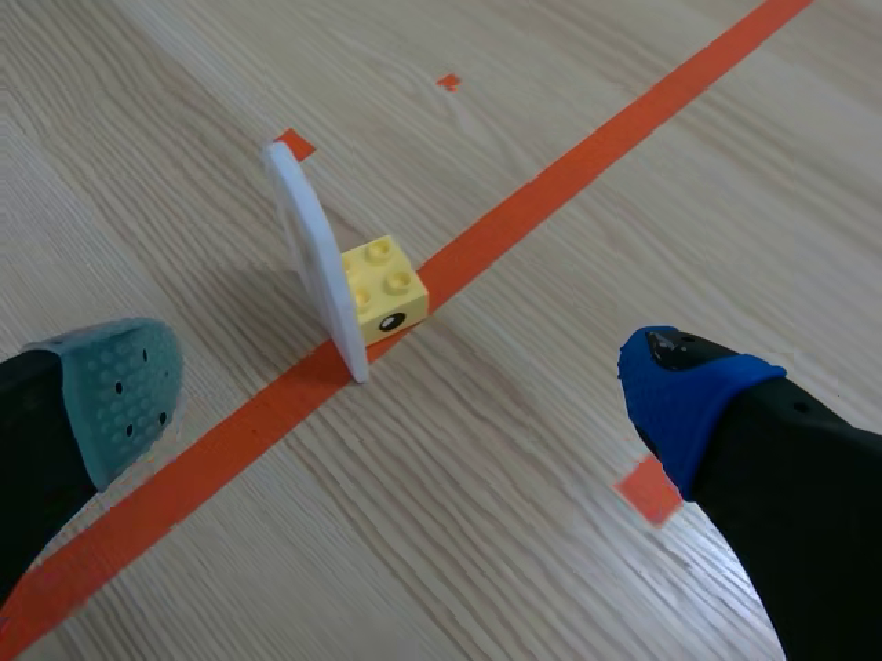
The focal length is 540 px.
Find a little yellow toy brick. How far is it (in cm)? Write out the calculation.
Position in the image: (382, 282)
Endpoints: (367, 244), (401, 330)
Apparent size = √((401 - 367)² + (330 - 244)²) = 92 px
Physical size ≈ 3.5 cm
Distance from the camera = focal length · physical size / apparent size = 540 · 3.5 / 92 = 20.5 cm
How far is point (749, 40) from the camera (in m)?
0.30
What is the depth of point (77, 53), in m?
0.28
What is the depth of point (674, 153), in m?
0.26
